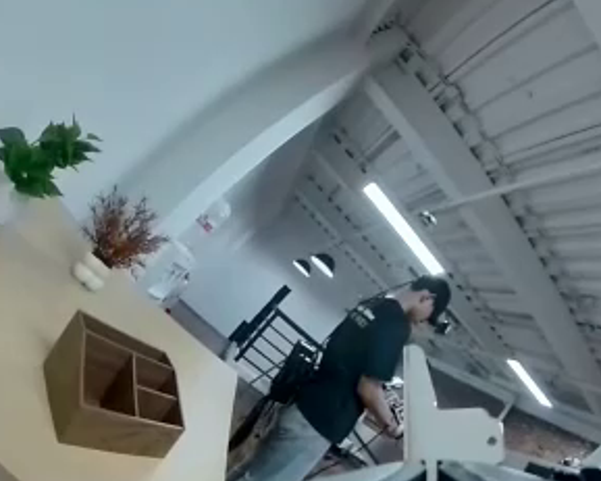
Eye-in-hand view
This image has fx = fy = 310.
### What depth would a depth sensor at the camera report for the spot at column 360, row 165?
About 4.11 m.

### what depth is the spot at column 414, row 150 at
Its depth is about 2.40 m.

### Of the two, the spot at column 483, row 392 and the spot at column 200, row 103, which one is farther back?
The spot at column 483, row 392 is further away.

### In three-dimensional space, how far apart are the spot at column 414, row 150 and the spot at column 200, row 103?
It's about 1.55 m.

### Work out whether the spot at column 308, row 271 or the spot at column 547, row 250 is the more distant one.
It would be the spot at column 308, row 271.

### what depth is the spot at column 510, row 242 at
About 2.31 m from the camera.

### Based on this photo, what's the distance between the spot at column 510, row 242 and the spot at column 360, row 165?
I'd say 2.27 m.

